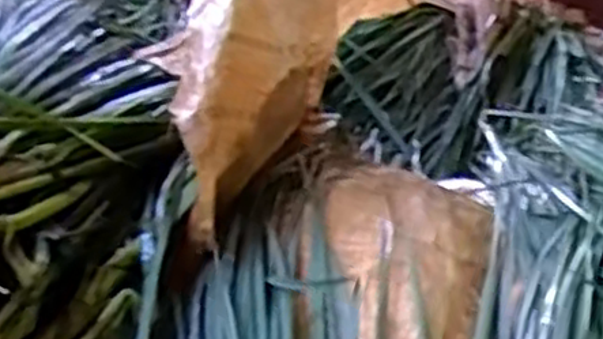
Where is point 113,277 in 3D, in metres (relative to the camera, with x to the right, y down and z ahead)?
(-0.143, 0.082, 0.696)

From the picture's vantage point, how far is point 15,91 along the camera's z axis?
724 millimetres

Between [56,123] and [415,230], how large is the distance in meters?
0.31

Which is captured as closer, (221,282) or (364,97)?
(221,282)

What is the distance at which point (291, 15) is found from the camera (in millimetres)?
909

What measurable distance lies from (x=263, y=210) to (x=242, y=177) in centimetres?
4.3

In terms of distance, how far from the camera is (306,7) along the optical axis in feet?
3.07

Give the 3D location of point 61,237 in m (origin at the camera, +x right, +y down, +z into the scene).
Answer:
(-0.175, 0.050, 0.665)

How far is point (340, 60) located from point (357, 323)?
836mm

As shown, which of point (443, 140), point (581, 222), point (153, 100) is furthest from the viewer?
point (443, 140)

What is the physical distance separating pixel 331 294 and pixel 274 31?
309 mm

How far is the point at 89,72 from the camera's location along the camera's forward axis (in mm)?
857

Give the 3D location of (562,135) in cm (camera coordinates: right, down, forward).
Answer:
(26.4, -3.5, 93.4)

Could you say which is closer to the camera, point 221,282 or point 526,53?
point 221,282

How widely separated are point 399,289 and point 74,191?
262 millimetres

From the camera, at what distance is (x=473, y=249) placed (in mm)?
800

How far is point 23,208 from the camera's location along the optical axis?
2.175 feet

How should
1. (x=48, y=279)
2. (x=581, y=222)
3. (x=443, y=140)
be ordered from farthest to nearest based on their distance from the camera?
(x=443, y=140), (x=581, y=222), (x=48, y=279)

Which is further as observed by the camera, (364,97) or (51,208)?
(364,97)

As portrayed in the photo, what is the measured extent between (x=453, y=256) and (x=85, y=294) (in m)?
0.30

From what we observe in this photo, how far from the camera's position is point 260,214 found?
0.79 metres

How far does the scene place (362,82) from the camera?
1.42m

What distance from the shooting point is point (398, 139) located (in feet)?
4.46
